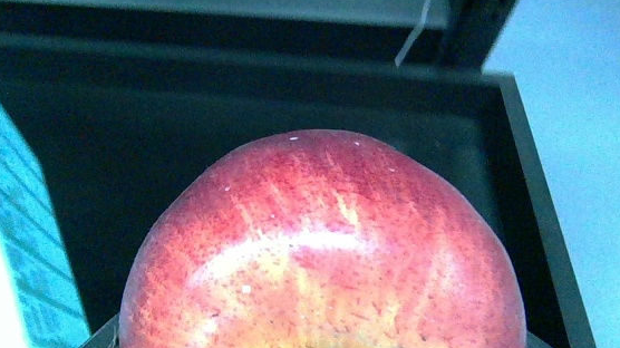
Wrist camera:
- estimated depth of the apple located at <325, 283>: 0.059 m.
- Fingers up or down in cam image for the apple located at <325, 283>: Up.
